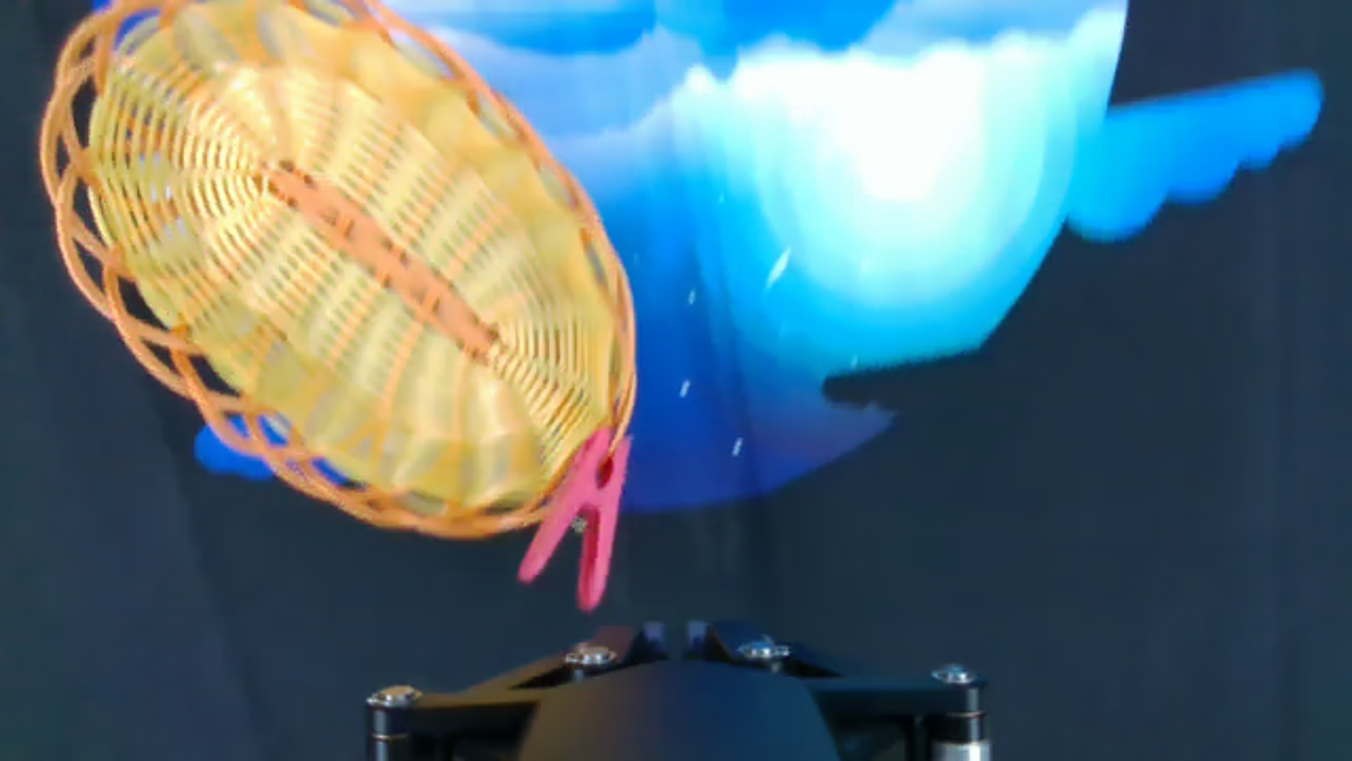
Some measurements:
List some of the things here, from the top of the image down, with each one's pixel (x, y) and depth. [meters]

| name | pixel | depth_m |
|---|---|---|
| yellow wicker basket | [461, 392] | 0.349 |
| pink clothespin | [592, 487] | 0.328 |

